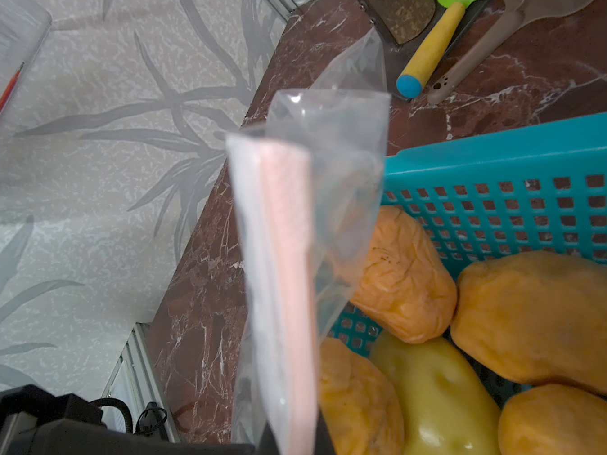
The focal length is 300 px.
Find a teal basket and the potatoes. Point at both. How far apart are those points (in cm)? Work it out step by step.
Teal basket: pixel (572, 145), depth ≈ 12.3 cm
Potatoes: pixel (558, 319), depth ≈ 14.2 cm
Offset in the image plane ≈ 7.2 cm
Depth offset = 14.2 - 12.3 = 1.9 cm
Straight-line distance = sqrt(offset in the image plane^2 + depth offset^2) = sqrt(7.2^2 + 1.9^2) = 7.4 cm
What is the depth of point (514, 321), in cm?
15.4
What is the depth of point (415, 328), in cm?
17.5
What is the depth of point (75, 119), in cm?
52.5
